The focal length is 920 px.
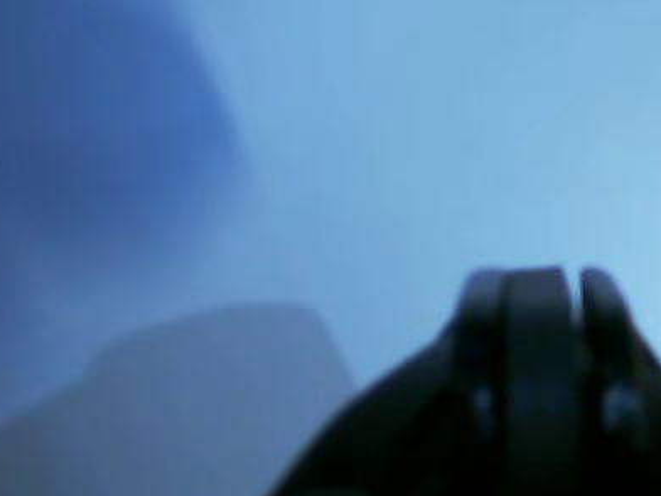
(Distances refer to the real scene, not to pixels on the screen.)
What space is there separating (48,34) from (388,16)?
0.187ft

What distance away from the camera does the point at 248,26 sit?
173 millimetres

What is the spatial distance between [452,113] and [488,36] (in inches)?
0.61

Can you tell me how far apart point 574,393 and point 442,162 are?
8.6cm

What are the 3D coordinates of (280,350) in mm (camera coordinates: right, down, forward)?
(-8, 18, 167)

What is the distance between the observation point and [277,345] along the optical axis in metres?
0.167

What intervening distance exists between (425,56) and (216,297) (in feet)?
0.186

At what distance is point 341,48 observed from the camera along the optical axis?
17.2 centimetres

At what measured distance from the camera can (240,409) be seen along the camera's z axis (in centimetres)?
16.6

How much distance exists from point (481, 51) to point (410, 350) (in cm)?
5.5

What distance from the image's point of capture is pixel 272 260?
0.552ft

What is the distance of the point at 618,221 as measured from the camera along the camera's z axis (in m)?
0.166

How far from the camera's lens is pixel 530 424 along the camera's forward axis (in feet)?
0.287

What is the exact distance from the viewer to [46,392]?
168mm

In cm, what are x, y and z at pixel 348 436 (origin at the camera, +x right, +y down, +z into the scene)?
(0.2, 1.9, 9.1)

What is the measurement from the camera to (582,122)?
16.8 cm

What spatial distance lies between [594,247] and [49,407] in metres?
0.099

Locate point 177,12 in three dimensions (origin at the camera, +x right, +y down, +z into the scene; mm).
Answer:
(-24, -39, 173)
